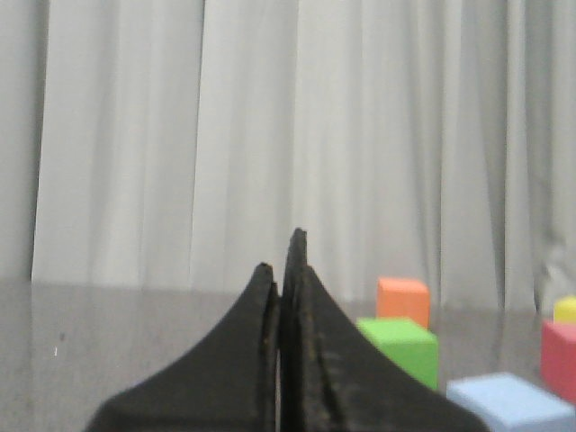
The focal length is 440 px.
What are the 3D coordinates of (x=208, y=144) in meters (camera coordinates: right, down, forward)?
(-0.144, -0.092, 0.790)

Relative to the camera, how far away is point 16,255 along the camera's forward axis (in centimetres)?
81.3

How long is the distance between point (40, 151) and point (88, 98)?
0.13 m

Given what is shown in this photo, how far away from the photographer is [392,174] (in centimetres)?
77.5

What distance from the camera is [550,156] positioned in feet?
2.53

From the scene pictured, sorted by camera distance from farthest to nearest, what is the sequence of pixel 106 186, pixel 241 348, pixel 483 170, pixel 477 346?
pixel 106 186
pixel 483 170
pixel 477 346
pixel 241 348

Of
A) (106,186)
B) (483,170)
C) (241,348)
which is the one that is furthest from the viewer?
(106,186)

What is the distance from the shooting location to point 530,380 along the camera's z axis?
485 mm

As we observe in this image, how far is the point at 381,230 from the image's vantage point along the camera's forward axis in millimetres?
778

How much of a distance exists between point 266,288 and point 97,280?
2.591ft

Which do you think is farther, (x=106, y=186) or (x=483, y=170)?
(x=106, y=186)

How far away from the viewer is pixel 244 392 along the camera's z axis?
61 millimetres

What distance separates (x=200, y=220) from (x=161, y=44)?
1.058 ft

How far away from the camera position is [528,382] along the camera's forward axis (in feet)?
1.58

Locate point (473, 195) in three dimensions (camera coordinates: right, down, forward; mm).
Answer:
(314, 0, 753)

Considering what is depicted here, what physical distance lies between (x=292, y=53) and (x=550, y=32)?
0.45 m

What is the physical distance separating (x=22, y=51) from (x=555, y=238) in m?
1.00

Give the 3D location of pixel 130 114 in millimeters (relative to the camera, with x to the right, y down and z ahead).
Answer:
(-285, -147, 801)

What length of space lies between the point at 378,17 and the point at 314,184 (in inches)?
12.21

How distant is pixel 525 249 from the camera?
0.76 m

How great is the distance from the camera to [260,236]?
788 millimetres

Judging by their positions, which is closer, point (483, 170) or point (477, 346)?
point (477, 346)
